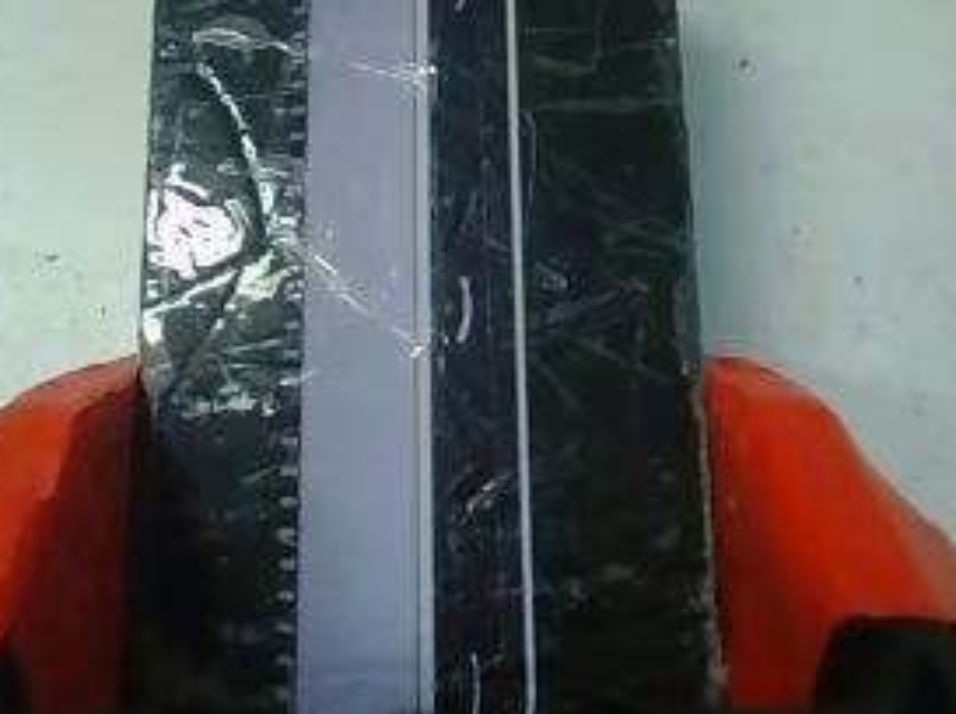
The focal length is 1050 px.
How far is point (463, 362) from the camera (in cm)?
11.5
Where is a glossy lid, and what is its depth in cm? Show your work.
Location: (421, 267)
Opposite edges: (143, 305), (696, 273)
Size in pixels = sqrt((696 - 143)^2 + (305 - 273)^2) = 554 px
Real size ≈ 6.2 cm
Depth = focal length * real size / size in pixels = 1050 * 6.2 / 554 = 11.8 cm
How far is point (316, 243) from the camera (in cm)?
12.0
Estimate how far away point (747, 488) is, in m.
0.103
